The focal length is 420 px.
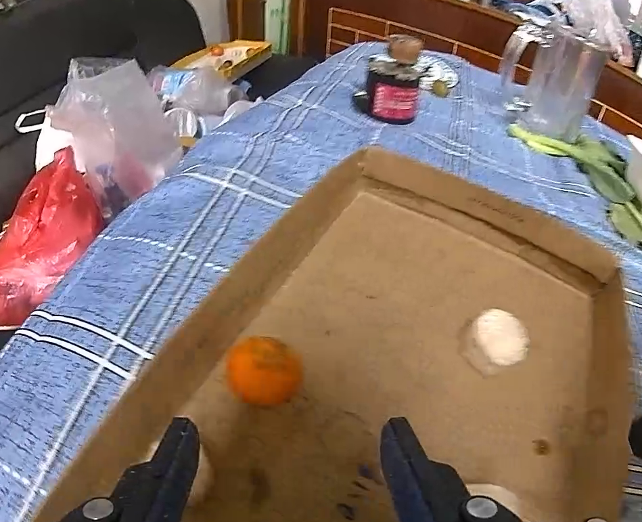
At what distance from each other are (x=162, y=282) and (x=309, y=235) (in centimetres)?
9.2

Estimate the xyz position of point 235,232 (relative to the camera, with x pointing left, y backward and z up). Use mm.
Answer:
(54, -264, 19)

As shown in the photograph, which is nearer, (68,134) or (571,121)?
(571,121)

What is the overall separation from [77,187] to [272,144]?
419 mm

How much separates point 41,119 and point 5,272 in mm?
435

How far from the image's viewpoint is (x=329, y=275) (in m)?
0.24

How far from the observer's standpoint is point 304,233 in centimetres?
24.9

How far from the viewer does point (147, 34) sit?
37.72 inches

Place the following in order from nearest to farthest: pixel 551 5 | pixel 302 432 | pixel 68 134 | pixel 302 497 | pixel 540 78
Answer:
pixel 302 497
pixel 302 432
pixel 540 78
pixel 68 134
pixel 551 5

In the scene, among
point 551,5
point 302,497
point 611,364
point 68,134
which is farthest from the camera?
point 551,5

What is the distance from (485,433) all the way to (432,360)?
0.157 ft

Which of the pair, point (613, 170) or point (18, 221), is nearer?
point (613, 170)

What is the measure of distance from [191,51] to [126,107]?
64.4cm

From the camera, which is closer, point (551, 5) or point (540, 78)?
point (540, 78)

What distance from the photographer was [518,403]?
0.19m

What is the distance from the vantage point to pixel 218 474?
0.16 metres

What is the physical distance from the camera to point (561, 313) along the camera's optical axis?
0.24 meters

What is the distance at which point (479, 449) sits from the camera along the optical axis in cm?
17.4

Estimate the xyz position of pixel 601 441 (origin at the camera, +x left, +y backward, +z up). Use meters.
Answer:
(-0.147, -0.164, -0.086)

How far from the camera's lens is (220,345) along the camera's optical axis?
0.643 ft

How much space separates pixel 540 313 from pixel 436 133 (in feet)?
0.76

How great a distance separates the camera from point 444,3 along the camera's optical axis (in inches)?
33.68

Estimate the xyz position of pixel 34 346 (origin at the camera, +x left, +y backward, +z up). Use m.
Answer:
(0.155, -0.183, -0.042)
